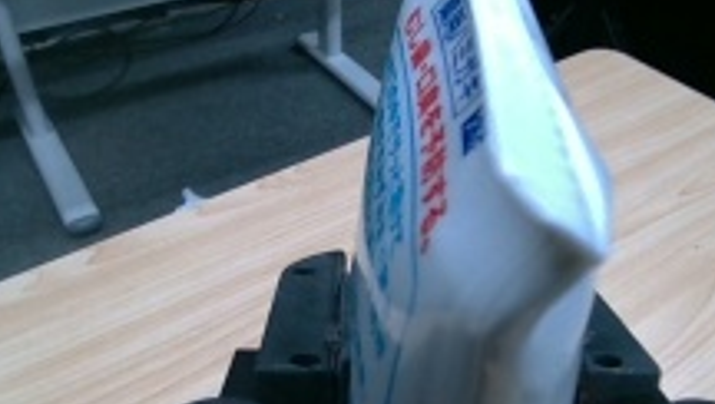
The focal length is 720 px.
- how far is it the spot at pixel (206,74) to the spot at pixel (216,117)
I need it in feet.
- About 0.7 ft.
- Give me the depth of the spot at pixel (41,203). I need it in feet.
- About 4.8 ft.
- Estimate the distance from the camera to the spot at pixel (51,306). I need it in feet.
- About 1.3 ft.
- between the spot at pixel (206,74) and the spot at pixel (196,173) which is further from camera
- The spot at pixel (206,74).
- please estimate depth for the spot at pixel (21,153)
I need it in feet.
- About 5.2 ft.
